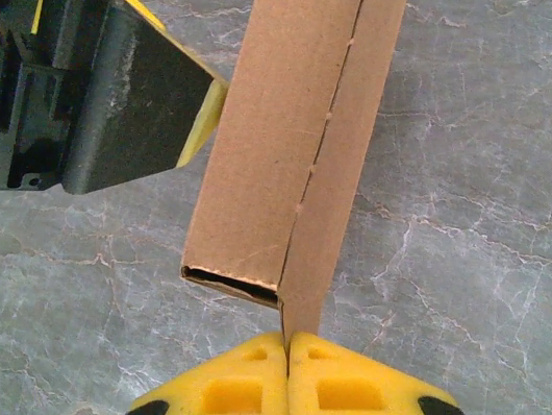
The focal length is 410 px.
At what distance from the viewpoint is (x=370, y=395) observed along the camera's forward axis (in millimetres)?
71

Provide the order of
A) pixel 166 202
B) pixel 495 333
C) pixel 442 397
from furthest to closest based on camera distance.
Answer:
pixel 166 202 > pixel 495 333 > pixel 442 397

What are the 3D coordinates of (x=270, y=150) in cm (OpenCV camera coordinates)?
(-0.1, -1.4, 9.9)

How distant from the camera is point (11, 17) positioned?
11.0cm

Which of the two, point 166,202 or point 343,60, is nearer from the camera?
point 343,60

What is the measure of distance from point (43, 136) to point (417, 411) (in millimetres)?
117

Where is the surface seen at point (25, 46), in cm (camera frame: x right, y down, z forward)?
(-6.6, -4.2, 10.7)

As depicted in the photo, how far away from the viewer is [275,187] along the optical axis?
0.321 ft

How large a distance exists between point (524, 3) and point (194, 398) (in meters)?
0.29

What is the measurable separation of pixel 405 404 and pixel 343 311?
6.89 inches

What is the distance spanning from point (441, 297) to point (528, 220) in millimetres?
64

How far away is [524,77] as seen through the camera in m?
0.23

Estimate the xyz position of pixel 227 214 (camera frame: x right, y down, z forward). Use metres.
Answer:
(-0.012, 0.002, 0.100)

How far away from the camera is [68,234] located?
0.29 meters

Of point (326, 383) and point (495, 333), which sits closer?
point (326, 383)

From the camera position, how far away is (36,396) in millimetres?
276

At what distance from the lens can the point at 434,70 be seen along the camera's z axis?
0.25 meters

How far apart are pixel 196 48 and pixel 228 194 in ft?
0.76

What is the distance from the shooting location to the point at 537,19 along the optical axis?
23.6 cm

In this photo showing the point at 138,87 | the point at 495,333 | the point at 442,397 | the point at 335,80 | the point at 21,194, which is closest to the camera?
the point at 442,397

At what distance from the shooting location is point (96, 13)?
10.6cm

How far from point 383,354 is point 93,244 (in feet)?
0.67

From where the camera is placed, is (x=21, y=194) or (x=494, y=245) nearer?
(x=494, y=245)
